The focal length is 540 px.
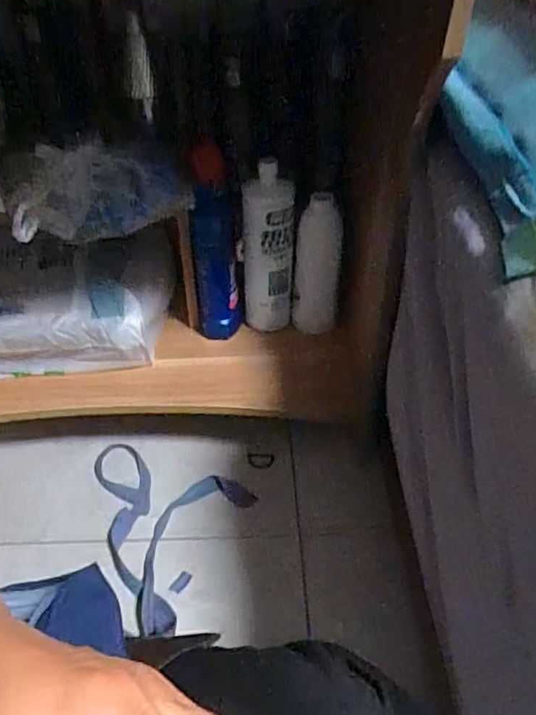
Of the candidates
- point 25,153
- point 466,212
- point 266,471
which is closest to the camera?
point 466,212

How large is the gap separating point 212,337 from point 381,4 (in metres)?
0.566

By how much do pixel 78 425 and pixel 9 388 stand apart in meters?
0.135

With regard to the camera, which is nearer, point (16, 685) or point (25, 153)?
point (16, 685)

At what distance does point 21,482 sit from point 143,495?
0.663 feet

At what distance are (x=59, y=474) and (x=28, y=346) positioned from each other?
215 mm

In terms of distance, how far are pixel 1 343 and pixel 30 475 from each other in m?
0.224

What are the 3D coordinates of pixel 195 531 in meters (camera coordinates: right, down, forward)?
(-0.106, 0.254, 0.774)

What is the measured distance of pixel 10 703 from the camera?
138 mm

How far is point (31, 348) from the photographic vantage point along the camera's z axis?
2.522 ft

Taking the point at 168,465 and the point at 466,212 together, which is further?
the point at 168,465

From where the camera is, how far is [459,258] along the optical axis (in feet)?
1.525

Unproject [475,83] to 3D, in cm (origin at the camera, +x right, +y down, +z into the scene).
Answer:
(19.1, -25.2, 51.9)

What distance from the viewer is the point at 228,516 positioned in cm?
79.0

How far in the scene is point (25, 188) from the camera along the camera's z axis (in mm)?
682

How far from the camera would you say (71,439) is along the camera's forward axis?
0.884 m

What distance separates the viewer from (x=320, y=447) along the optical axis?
0.809 metres

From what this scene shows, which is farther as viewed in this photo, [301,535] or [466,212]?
[301,535]

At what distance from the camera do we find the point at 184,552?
76.6 cm

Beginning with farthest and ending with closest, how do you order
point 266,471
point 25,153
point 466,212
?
1. point 266,471
2. point 25,153
3. point 466,212

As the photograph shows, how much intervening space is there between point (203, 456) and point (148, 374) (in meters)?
0.168

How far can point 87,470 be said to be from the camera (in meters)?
0.841

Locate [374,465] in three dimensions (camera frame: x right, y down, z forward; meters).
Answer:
(0.149, 0.153, 0.761)
